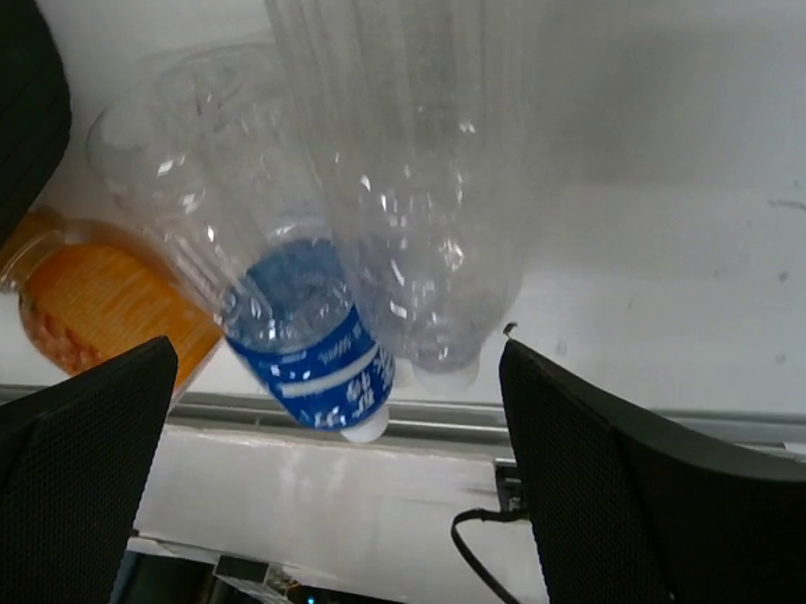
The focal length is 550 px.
Viewing the camera frame correctly, on which side of the gripper is the orange bottle at [95, 304], right or left?

left

Looking at a transparency of this image from its reverse side, is the orange bottle at [95, 304] to the left or right?

right

